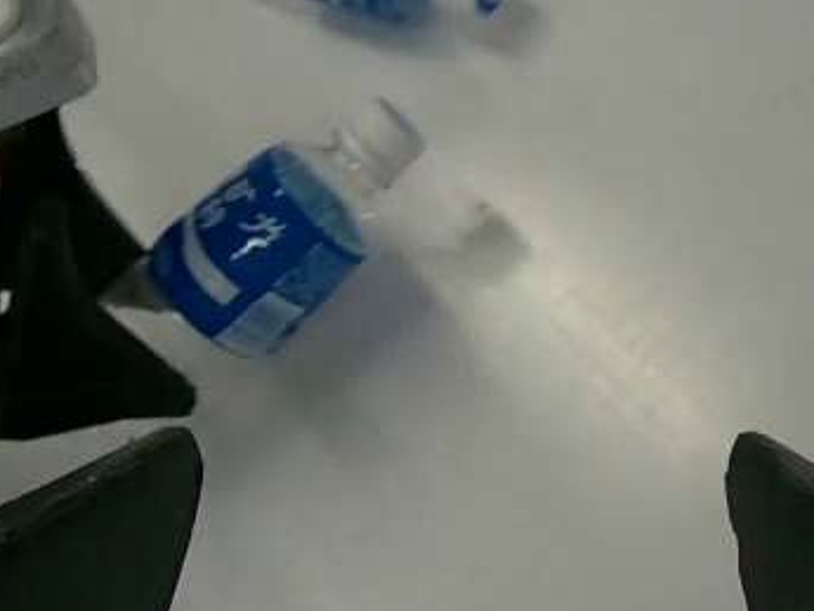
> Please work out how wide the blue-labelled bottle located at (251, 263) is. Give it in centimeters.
6 centimeters
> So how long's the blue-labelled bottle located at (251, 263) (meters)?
0.12 meters
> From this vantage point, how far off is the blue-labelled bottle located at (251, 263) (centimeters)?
36 centimeters
